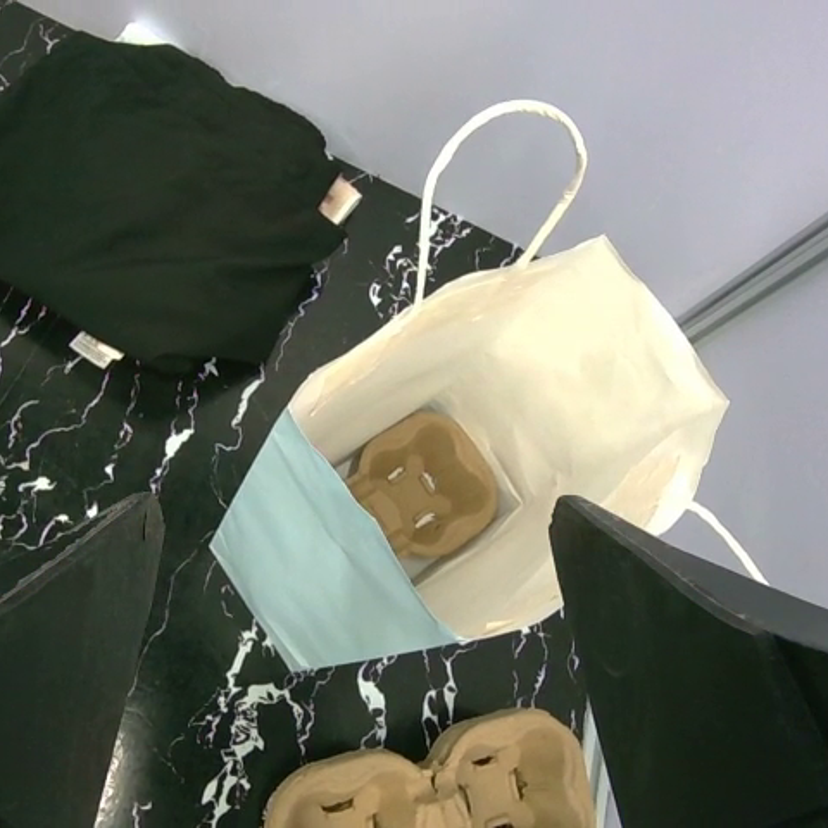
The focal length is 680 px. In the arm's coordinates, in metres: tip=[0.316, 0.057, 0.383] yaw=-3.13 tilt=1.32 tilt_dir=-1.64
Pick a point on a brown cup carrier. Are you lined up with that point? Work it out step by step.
Brown cup carrier: pixel (421, 483)
Spot straight below the gripper: (201, 665)
Offset right in the image ≈ 0.163 m
Offset up in the image ≈ 0.144 m
Image right, in the arm's axes = (cos(yaw), sin(yaw)) = (cos(-3.13), sin(-3.13)) = (-1.000, -0.012)
Image up, in the arm's axes = (-sin(yaw), cos(yaw)) = (0.012, -1.000)
Move = offset right · image right + offset up · image up = 0.163 · (-1.000, -0.012) + 0.144 · (0.012, -1.000) = (-0.161, -0.146) m
Target = tip + move = (0.316, 0.057) + (-0.161, -0.146) = (0.155, -0.089) m
Length of the move = √((-0.161)² + (-0.146)²) = 0.217 m
Lined up (within 0.02 m)? 0.217 ≥ 0.02, so no
